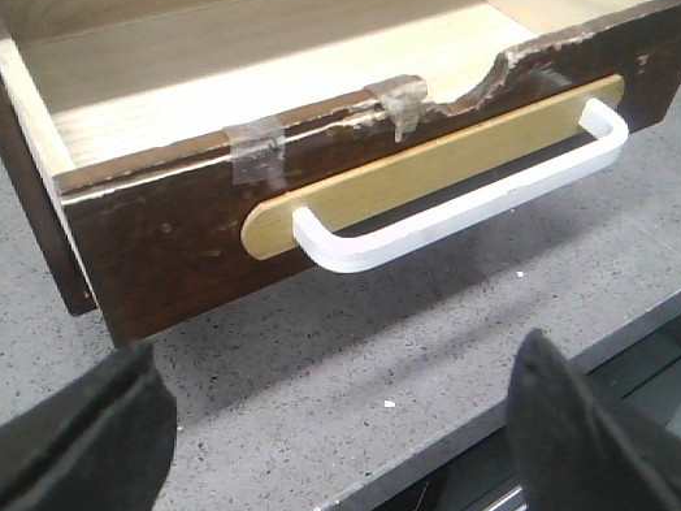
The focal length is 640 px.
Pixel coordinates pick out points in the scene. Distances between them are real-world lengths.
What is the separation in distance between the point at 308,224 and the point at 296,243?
0.018 metres

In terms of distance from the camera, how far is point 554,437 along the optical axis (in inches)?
3.83

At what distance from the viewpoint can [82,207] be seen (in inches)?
7.76

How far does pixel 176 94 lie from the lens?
13.96 inches

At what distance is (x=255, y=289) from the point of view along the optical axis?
26.2 cm

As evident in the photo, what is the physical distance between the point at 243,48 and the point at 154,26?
63 millimetres

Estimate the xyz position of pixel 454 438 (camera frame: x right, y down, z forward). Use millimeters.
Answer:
(63, 101, 354)

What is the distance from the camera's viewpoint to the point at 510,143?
279mm

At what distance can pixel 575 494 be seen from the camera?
9.1cm

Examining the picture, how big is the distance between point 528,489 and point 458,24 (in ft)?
1.195

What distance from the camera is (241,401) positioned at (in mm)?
357

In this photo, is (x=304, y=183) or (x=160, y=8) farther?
(x=160, y=8)

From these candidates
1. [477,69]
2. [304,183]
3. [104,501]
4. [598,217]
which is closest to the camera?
[104,501]

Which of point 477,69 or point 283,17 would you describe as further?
point 283,17

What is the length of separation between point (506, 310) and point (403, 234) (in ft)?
0.630

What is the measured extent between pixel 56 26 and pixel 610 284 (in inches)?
15.05

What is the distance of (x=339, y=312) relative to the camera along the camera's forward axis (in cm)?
40.2

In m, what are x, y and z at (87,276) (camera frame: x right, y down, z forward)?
(-0.086, 0.007, 0.218)

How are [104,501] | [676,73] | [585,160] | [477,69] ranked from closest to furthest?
[104,501] → [585,160] → [676,73] → [477,69]

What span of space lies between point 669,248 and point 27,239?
0.443 meters

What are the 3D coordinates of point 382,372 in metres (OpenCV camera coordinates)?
(0.025, 0.068, 0.372)

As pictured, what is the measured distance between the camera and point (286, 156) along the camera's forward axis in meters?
0.225

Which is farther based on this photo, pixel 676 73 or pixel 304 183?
pixel 676 73
